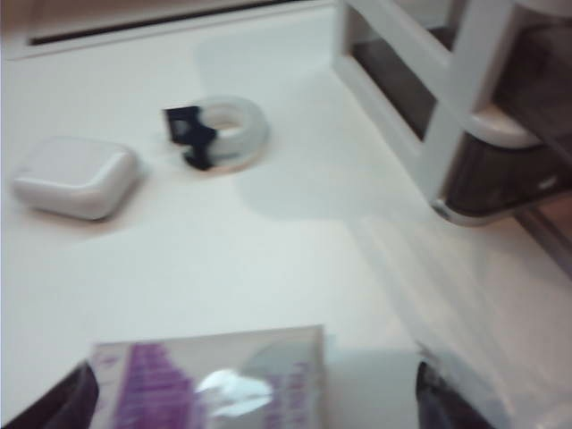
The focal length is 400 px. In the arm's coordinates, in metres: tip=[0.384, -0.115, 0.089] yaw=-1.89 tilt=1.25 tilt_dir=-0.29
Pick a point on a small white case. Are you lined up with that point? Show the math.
Small white case: pixel (78, 178)
Where the gripper would land if it went straight down: (266, 415)
Offset right in the image ≈ -0.096 m
Offset up in the image ≈ 0.105 m
Image right, in the arm's axes = (cos(yaw), sin(yaw)) = (cos(-1.89), sin(-1.89)) = (-0.314, -0.949)
Image up, in the arm's axes = (-sin(yaw), cos(yaw)) = (0.949, -0.314)
Move = offset right × image right + offset up × image up = -0.096 × (-0.314, -0.949) + 0.105 × (0.949, -0.314) = (0.130, 0.058) m
Target = tip + move = (0.384, -0.115) + (0.130, 0.058) = (0.514, -0.057) m
Length of the move = √(0.130² + 0.058²) = 0.142 m
Lined up (within 0.02 m)? 0.142 ≥ 0.02, so no
